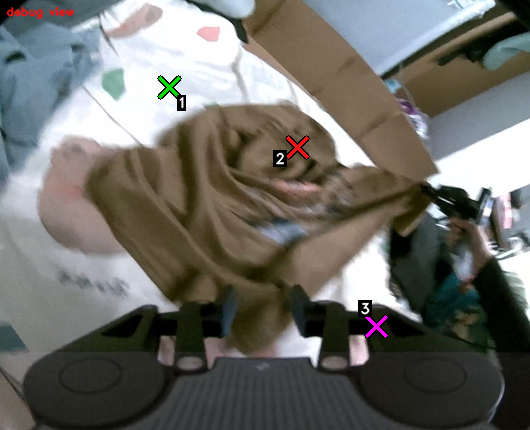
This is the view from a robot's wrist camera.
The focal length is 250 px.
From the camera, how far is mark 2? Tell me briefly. Roughly 418 millimeters from the viewpoint.
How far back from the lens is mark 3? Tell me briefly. About 77 millimeters from the camera.
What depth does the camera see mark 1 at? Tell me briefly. 382 millimeters.
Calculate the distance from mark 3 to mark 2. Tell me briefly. The distance is about 388 millimeters.
